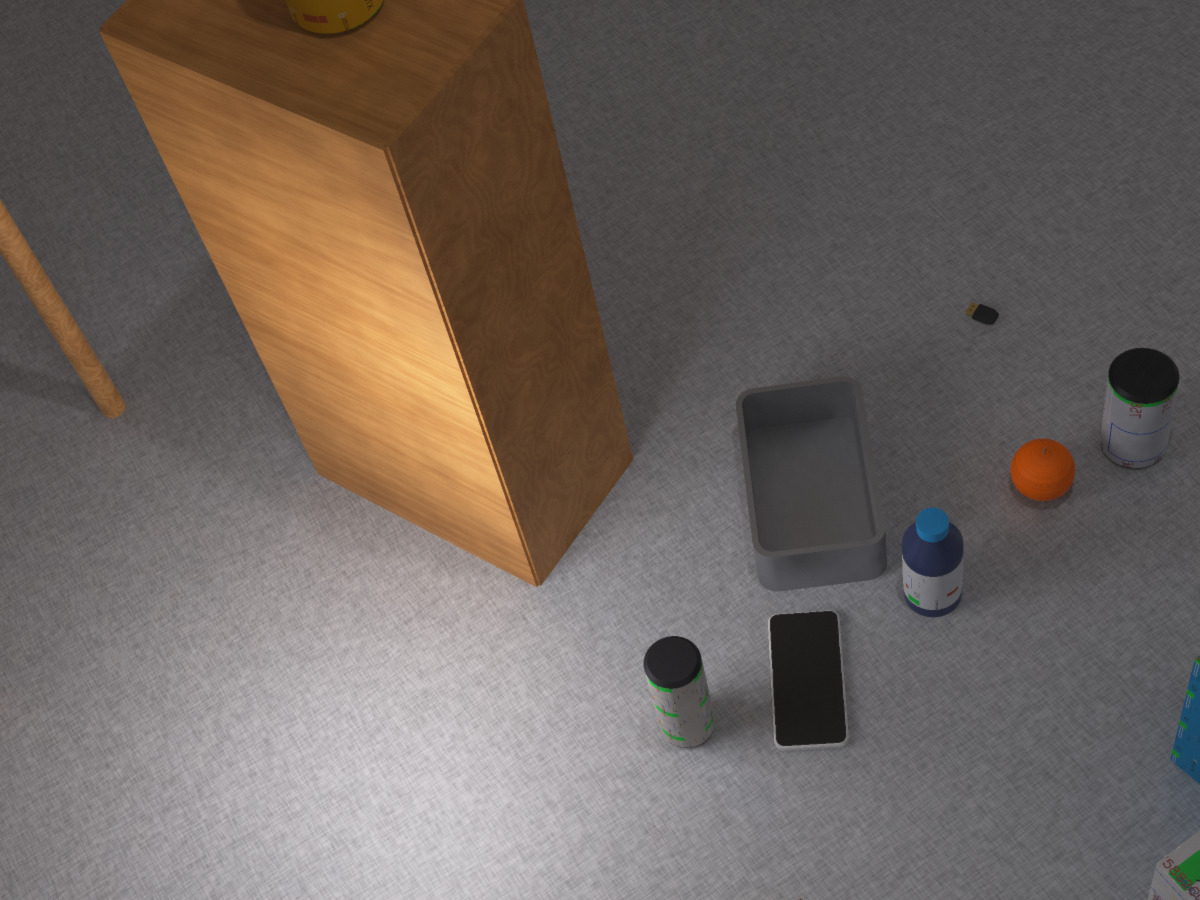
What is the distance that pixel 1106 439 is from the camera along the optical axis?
6.201 ft

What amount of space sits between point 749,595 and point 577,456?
0.220 metres

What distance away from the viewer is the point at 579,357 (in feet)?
5.883

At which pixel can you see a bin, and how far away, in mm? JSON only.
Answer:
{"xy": [811, 484], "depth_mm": 1943}

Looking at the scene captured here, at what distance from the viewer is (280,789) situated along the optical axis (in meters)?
1.842

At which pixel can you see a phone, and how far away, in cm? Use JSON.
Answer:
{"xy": [807, 681], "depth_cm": 181.4}

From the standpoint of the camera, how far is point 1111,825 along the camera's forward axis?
66.94 inches

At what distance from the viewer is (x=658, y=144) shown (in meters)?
2.241

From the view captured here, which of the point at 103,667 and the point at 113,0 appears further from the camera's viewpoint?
the point at 113,0

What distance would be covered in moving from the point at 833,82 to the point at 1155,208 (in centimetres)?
41.3

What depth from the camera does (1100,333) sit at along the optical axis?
1998 mm

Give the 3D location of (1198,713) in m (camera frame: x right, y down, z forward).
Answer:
(0.513, 0.226, 1.620)

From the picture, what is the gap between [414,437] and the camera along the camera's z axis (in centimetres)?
180.0

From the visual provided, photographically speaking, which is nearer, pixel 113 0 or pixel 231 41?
pixel 231 41

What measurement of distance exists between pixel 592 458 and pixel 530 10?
75.5cm

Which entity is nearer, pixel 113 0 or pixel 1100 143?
pixel 1100 143

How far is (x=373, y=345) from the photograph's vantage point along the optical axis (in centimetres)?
168.5

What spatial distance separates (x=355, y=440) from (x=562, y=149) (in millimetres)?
541

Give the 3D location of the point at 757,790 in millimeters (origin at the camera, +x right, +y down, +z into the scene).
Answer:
(147, 318, 1769)
